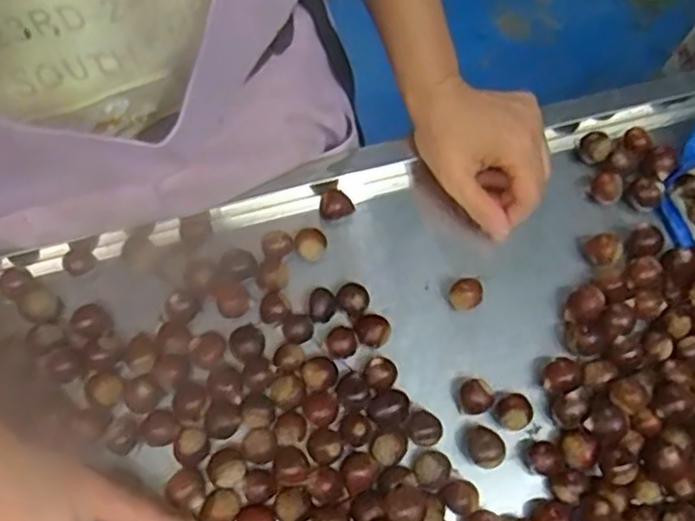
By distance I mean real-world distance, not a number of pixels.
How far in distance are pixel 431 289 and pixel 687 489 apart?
0.199m

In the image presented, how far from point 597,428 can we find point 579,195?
0.582 ft

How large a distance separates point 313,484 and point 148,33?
272 millimetres

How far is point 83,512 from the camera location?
0.376 metres

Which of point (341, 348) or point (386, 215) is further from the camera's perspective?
point (386, 215)

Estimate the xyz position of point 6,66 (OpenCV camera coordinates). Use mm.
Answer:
(-125, -71, 252)

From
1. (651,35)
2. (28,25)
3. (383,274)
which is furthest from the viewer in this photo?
(651,35)

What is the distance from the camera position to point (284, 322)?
45.0cm

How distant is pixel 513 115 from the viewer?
1.492ft

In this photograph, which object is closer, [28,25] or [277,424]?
[28,25]

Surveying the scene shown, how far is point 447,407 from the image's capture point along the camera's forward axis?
456 mm

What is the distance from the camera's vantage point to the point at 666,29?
1.501 m

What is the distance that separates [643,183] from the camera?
490 mm

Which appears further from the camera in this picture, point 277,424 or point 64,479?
point 277,424

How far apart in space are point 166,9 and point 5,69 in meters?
0.063

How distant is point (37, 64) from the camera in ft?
0.835

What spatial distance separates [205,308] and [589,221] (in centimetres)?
28.4

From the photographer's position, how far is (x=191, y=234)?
480 mm

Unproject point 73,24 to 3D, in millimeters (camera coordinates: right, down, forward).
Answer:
(-97, -84, 244)

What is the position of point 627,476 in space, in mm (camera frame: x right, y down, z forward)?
(166, 128, 406)

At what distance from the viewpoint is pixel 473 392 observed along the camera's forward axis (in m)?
0.438

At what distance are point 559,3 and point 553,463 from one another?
133.9cm

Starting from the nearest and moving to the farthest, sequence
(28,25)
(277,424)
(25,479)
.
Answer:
(28,25) < (25,479) < (277,424)
